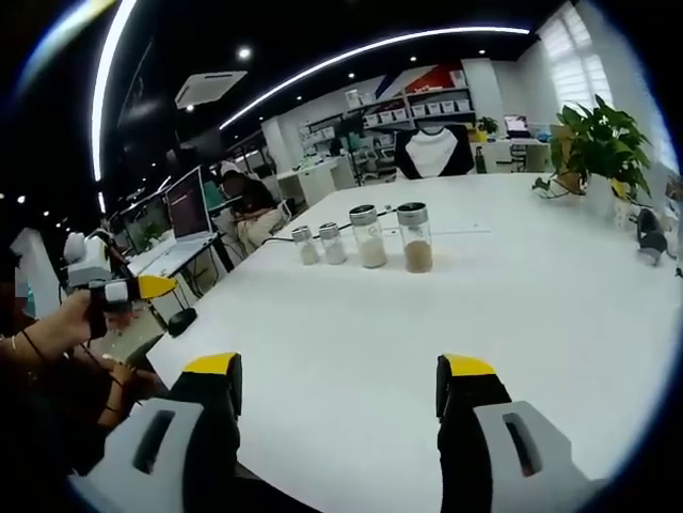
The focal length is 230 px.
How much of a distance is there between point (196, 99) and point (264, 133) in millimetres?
3086

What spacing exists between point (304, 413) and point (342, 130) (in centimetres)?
398.3

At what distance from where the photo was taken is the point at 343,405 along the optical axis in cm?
22.3

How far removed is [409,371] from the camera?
0.788 feet

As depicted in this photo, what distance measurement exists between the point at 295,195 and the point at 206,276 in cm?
216.2

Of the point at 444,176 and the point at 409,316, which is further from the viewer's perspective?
the point at 444,176

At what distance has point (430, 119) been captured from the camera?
12.497 ft

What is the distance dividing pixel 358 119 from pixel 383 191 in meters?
3.079

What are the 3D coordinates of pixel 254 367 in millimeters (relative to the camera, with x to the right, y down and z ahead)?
(-135, 178, 310)

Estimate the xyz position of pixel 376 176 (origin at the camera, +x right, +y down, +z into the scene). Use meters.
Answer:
(0.814, -1.715, 4.649)

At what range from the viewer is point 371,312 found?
1.160ft

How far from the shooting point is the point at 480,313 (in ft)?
0.896

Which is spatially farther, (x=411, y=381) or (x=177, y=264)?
(x=177, y=264)

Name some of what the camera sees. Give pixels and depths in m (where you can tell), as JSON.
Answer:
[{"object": "potted plant", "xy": [598, 144]}, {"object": "others", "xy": [369, 236], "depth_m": 0.434}, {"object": "person", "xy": [251, 198], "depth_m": 2.158}]

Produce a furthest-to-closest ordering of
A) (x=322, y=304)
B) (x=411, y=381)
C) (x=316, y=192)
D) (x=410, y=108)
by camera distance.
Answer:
1. (x=410, y=108)
2. (x=316, y=192)
3. (x=322, y=304)
4. (x=411, y=381)

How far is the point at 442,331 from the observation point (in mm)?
274

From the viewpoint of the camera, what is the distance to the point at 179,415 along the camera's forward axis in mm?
47

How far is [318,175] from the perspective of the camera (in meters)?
3.454
